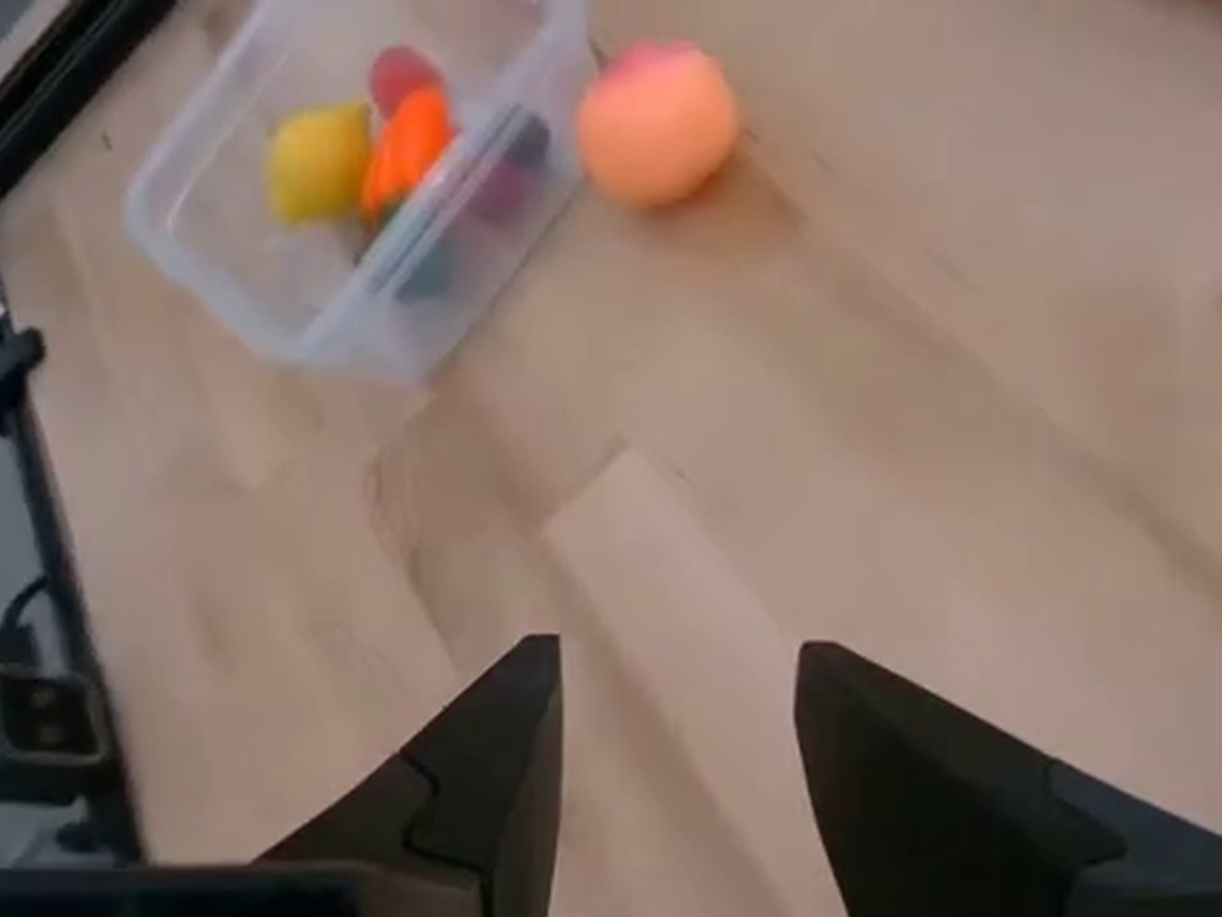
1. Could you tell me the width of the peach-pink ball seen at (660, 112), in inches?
I'd estimate 2.1 inches.
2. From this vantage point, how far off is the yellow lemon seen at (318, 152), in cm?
Approximately 38.6 centimetres.
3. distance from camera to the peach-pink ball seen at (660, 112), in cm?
Somewhere near 29.7 centimetres.
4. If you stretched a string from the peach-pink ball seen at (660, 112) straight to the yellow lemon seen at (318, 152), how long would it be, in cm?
16.4 centimetres or so.
